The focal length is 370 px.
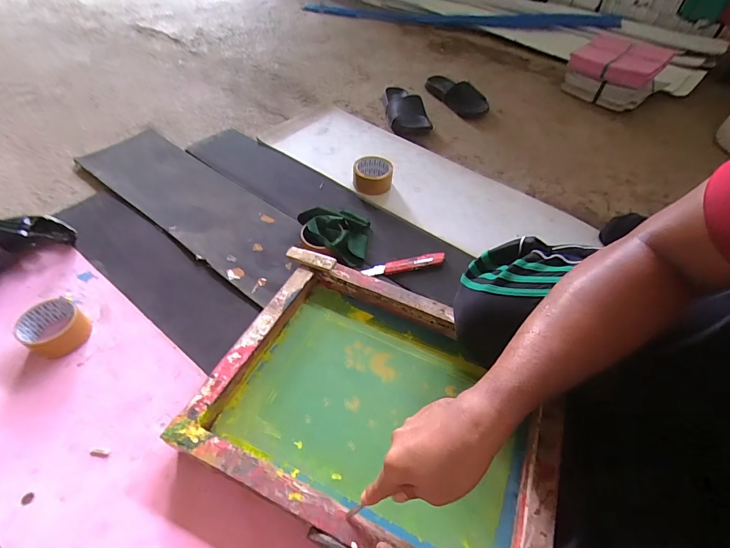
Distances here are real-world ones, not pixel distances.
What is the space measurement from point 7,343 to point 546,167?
1.196m

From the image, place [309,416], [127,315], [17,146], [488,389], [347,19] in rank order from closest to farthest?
1. [488,389]
2. [309,416]
3. [127,315]
4. [17,146]
5. [347,19]

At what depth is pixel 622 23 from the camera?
5.096 ft

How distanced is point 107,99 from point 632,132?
1.542 m

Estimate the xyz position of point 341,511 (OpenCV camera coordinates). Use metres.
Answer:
(-0.027, 0.266, 0.416)

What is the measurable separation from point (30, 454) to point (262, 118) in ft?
2.971

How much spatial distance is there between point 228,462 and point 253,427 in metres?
0.060

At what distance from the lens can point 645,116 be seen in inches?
46.36

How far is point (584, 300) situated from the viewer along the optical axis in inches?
13.20

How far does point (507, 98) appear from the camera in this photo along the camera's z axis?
1.212m

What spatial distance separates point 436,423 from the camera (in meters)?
0.356

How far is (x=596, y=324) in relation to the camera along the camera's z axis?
1.095 feet

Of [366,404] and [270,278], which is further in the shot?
[270,278]

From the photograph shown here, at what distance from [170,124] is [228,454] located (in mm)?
920

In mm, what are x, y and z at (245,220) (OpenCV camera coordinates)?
(-252, -112, 777)

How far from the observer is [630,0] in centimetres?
151.3

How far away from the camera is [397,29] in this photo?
1823 mm

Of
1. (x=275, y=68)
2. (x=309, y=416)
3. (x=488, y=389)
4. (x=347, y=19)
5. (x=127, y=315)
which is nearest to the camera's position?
(x=488, y=389)

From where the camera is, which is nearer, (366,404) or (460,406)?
(460,406)

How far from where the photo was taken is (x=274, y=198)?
82.8 cm

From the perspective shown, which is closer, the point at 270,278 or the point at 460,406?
the point at 460,406

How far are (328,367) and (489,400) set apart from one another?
28.5cm

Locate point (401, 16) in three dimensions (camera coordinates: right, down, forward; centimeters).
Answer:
(17.9, -126.0, 181.7)
